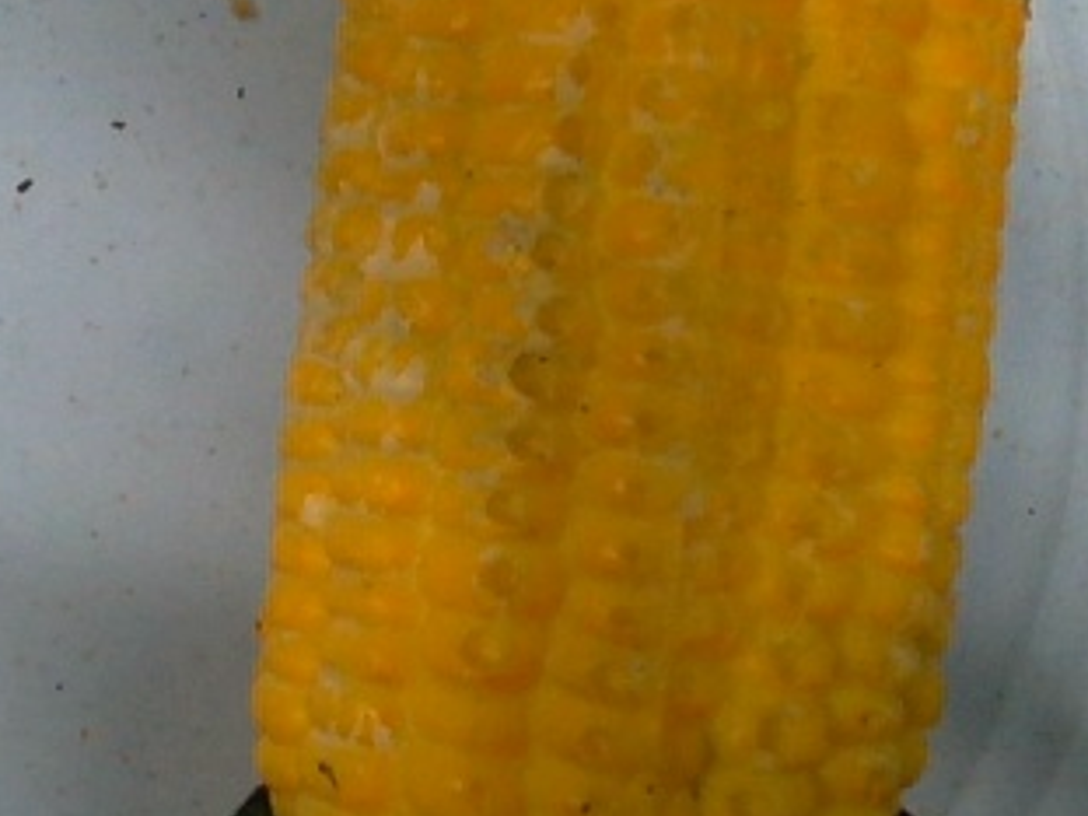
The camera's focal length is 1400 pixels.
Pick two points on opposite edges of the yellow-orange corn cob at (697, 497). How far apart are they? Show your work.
True size ≈ 4.3 cm
Opposite edges: (284, 453), (955, 525)
Size in pixels = √((955 − 284)² + (525 − 453)²) = 675 px
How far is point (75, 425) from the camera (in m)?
0.129
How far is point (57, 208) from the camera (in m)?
0.128
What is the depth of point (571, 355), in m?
0.080
